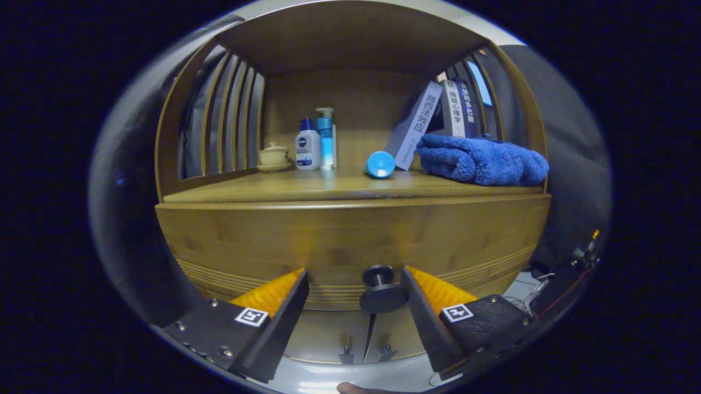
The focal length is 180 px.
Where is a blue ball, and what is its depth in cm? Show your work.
Location: (380, 164)
Edge pixels: (365, 165), (395, 165)
Apparent size = 395 - 365 = 30 px
Real size ≈ 3.4 cm
Distance = focal length · real size / apparent size = 180 · 3.4 / 30 = 20.4 cm
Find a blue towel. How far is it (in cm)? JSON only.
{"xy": [482, 158], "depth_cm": 14.1}
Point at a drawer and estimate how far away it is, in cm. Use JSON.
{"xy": [350, 241], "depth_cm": 13.4}
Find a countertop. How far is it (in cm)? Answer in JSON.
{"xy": [306, 189], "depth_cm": 14.1}
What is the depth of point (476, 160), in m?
0.147
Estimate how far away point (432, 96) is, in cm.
28.4
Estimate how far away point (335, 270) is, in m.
0.140
